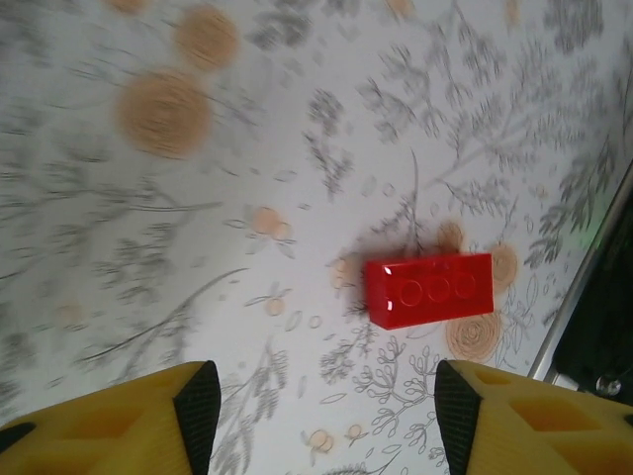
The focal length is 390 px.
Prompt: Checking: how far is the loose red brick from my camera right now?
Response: Approximately 190 mm.

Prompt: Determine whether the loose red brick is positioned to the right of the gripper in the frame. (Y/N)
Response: Y.

